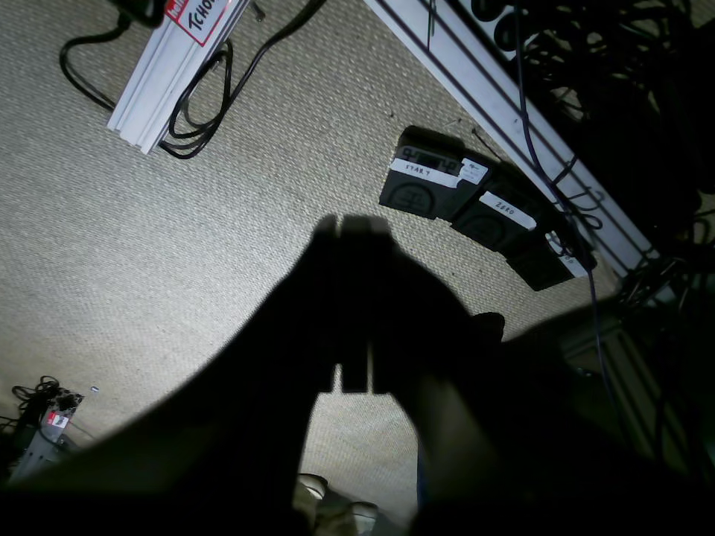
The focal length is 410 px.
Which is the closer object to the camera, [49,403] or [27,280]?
[27,280]

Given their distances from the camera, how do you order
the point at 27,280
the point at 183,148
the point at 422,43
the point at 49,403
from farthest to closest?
the point at 49,403 > the point at 27,280 > the point at 183,148 > the point at 422,43

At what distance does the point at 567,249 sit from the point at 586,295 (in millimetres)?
177

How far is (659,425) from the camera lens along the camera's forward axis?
58.4 centimetres

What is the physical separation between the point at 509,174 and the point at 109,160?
61.7cm

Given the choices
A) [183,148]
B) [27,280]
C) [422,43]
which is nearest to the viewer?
[422,43]

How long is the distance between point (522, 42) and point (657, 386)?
1.756ft

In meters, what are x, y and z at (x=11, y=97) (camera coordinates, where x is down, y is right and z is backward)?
(-0.250, -0.507, -0.600)

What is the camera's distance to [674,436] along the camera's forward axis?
562 millimetres

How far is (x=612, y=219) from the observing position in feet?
1.826

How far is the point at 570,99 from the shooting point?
476 mm

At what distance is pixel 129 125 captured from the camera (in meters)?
0.515

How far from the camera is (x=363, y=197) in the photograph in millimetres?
661

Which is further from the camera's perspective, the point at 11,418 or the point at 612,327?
the point at 11,418

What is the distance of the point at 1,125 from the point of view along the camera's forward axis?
2.063 feet

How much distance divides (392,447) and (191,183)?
2.934 feet

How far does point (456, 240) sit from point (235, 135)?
38.9 centimetres

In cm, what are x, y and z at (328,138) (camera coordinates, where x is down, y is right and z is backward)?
(-19.1, -4.1, -60.1)

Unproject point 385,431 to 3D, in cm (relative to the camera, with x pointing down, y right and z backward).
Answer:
(44.6, 7.8, -111.2)

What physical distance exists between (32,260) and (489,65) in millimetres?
886

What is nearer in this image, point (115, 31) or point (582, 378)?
point (115, 31)

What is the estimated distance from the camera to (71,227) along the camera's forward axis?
74.5 cm

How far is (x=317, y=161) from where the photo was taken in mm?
627
